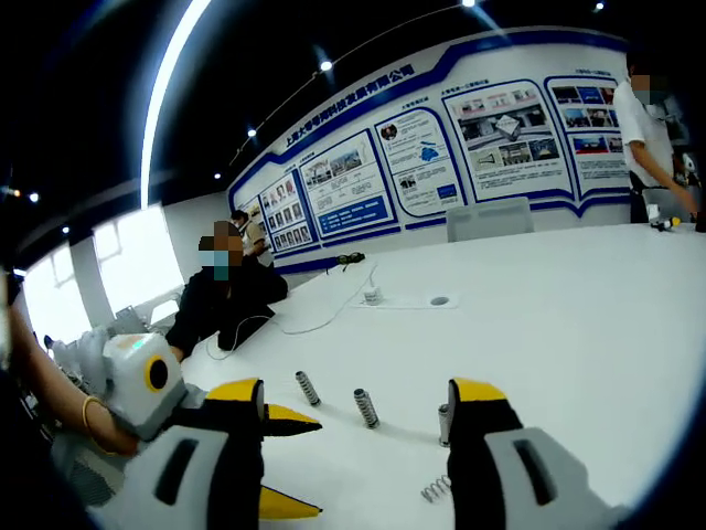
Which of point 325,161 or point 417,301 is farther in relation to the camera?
point 325,161

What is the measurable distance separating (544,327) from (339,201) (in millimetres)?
2660

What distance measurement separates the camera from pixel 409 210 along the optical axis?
224.4 centimetres

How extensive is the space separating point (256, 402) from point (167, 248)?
15.963 feet

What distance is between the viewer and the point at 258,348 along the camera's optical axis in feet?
1.690

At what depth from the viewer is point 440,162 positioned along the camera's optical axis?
1865 millimetres

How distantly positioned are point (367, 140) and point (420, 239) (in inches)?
46.86

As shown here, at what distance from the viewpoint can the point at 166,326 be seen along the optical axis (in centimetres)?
146.8

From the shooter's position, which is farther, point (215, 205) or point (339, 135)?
point (215, 205)

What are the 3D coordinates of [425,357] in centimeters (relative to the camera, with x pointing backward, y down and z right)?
(-32.6, 12.7, 10.3)

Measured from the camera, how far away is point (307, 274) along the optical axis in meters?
3.605

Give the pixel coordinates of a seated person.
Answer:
(226, 299)

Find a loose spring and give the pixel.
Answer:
[436, 486]

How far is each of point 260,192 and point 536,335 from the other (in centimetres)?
405.5

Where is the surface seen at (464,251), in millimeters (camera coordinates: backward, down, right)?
(-807, -83, 407)

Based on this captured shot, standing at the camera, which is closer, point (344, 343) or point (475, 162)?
point (344, 343)

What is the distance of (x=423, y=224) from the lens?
2.222 m

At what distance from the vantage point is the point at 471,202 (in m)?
1.847

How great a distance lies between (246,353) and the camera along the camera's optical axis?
0.502 metres
